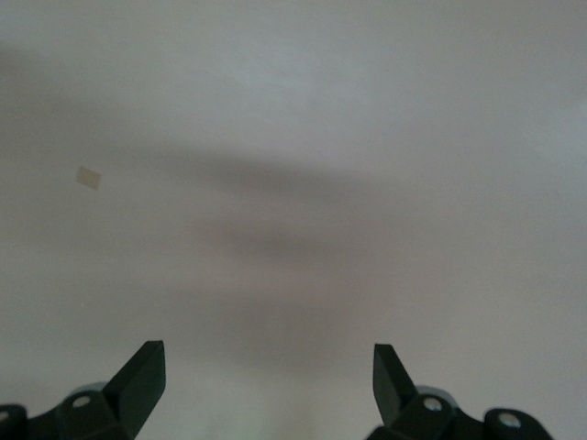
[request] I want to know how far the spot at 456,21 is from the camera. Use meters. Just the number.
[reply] 0.445
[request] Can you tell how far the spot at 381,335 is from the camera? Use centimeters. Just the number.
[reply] 56.5
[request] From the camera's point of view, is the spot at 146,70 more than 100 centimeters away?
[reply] no
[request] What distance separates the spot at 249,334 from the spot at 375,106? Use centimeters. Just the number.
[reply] 38.3
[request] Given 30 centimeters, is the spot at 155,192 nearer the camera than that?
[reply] no
